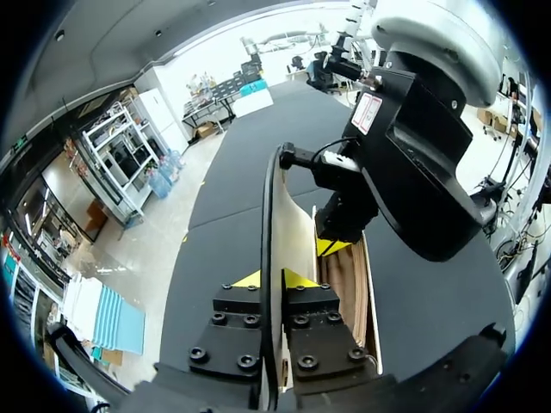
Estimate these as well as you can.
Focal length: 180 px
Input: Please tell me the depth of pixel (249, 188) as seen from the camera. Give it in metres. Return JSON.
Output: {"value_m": 0.54}
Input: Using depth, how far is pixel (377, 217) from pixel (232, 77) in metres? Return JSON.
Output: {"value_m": 5.21}
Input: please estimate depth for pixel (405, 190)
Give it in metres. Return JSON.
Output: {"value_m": 0.06}
